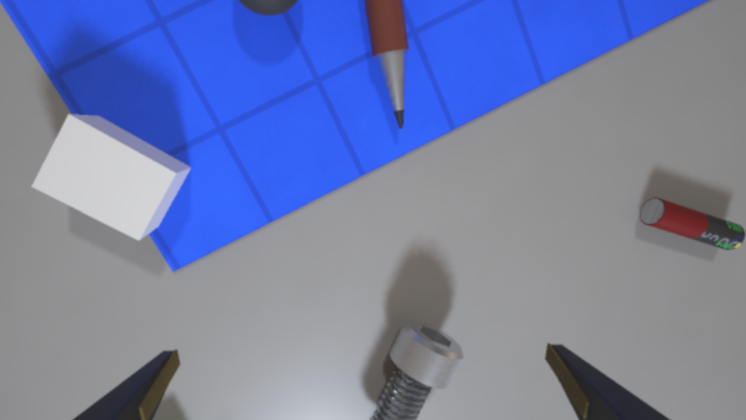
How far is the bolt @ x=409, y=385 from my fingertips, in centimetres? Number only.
10.6
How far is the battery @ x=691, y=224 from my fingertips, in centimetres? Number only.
19.7
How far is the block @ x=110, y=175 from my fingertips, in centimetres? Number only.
11.6
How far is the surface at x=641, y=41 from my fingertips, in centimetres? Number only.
20.3
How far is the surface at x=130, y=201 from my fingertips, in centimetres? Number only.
10.9
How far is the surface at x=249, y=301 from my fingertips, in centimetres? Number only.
11.0
